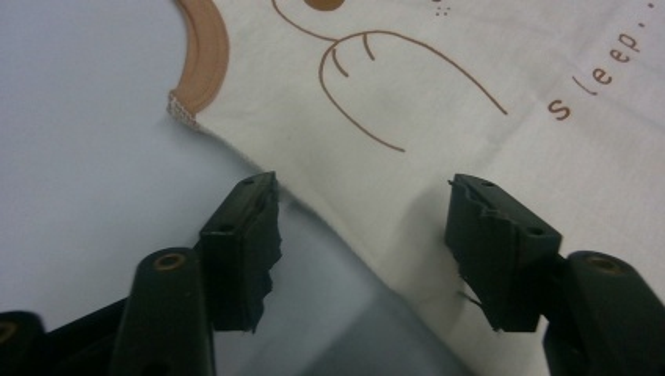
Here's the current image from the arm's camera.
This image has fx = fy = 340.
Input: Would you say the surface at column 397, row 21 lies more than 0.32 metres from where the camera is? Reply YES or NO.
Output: NO.
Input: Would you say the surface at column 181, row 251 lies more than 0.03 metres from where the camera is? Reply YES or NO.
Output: YES.
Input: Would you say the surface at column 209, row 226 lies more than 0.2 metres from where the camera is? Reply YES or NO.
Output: NO.
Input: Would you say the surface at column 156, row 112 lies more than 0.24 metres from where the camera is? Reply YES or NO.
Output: NO.
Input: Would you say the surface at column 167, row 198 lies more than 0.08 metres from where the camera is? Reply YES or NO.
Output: YES.
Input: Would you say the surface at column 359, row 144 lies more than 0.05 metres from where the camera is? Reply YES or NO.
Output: YES.
